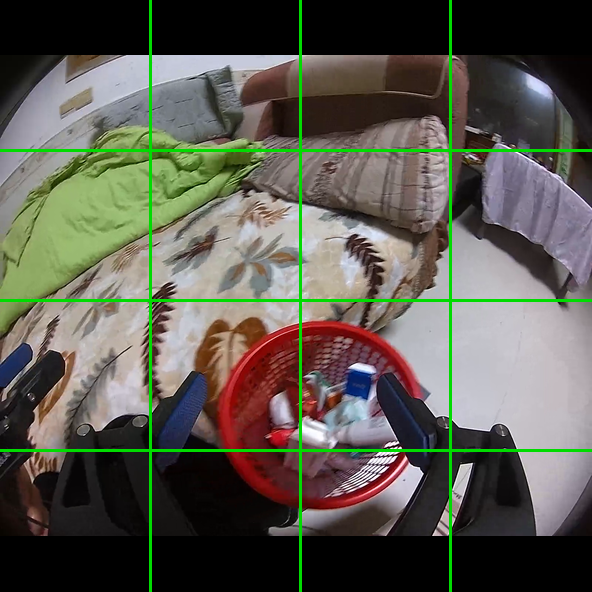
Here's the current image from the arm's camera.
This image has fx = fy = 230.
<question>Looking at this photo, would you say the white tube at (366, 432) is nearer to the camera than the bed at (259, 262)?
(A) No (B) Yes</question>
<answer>(B)</answer>
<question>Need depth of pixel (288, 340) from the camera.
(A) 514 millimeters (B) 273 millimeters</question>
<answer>(B)</answer>
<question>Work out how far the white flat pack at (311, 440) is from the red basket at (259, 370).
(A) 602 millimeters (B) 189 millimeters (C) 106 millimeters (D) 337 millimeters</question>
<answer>(C)</answer>
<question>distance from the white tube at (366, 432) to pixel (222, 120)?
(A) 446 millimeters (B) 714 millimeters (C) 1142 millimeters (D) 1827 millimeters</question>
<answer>(C)</answer>
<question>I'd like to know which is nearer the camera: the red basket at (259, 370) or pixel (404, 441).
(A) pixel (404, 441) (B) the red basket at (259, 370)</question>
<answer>(A)</answer>
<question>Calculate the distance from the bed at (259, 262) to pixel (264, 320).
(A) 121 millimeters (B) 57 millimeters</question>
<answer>(A)</answer>
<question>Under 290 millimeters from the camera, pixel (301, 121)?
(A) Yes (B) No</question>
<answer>(B)</answer>
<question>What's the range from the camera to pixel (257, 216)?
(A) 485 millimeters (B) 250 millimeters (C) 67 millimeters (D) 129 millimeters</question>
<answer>(A)</answer>
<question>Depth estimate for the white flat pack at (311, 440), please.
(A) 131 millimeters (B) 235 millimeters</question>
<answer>(B)</answer>
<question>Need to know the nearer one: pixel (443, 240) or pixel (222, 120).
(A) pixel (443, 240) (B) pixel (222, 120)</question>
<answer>(A)</answer>
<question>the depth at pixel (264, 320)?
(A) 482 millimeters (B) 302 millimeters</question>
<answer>(B)</answer>
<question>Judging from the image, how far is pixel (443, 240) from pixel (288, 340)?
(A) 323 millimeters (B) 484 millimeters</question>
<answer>(B)</answer>
